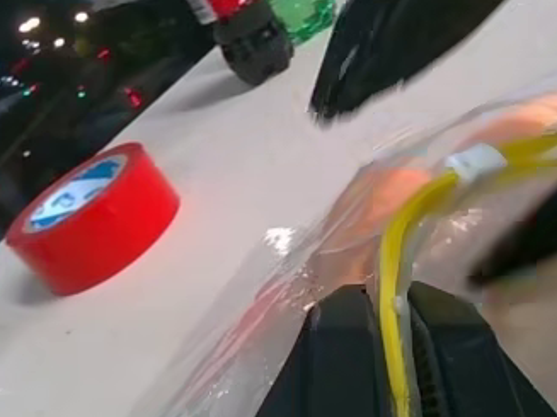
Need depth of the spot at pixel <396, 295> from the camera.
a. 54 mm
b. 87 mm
b.
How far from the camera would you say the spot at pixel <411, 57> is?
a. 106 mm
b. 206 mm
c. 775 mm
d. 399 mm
a.
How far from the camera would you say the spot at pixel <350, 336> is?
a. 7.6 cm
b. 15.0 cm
a.
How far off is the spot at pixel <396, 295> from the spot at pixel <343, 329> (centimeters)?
1.3 cm.
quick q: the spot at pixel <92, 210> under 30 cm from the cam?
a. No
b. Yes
a.
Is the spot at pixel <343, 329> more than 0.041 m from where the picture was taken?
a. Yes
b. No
a.
